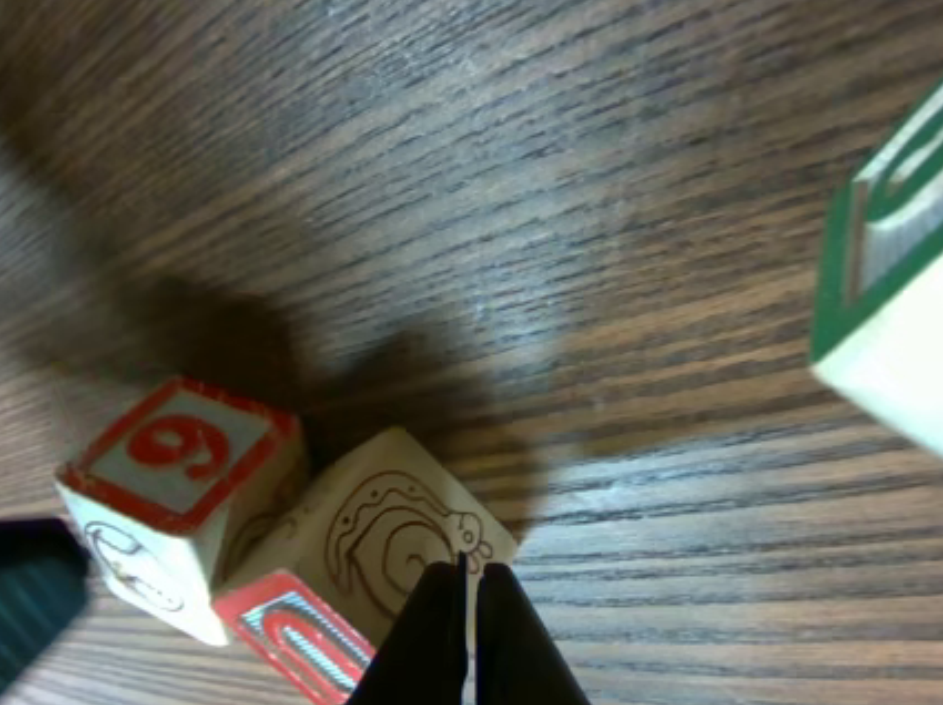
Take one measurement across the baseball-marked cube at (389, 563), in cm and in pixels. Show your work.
True size ≈ 3.8 cm
Endpoints: (287, 674), (460, 486)
Size in the image = √((460 − 287)² + (674 − 486)²) = 255 px
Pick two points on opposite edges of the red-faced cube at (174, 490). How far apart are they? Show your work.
True size ≈ 3.9 cm
Endpoints: (124, 597), (221, 392)
Size in the image = √((221 − 124)² + (597 − 392)²) = 227 px
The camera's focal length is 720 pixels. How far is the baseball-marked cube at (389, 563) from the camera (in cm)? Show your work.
Distance from the camera = focal length × true size / size in the image = 720 × 3.8 / 255 = 10.7 cm
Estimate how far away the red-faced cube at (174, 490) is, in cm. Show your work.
Distance from the camera = focal length × true size / size in the image = 720 × 3.9 / 227 = 12.4 cm
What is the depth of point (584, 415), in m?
0.095
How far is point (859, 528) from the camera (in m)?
0.086
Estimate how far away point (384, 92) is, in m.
0.082
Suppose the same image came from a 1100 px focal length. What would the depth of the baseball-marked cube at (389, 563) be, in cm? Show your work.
Distance from the camera = focal length × true size / size in the image = 1100 × 3.8 / 255 = 16.4 cm
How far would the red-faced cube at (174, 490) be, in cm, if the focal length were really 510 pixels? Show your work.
Distance from the camera = focal length × true size / size in the image = 510 × 3.9 / 227 = 8.8 cm
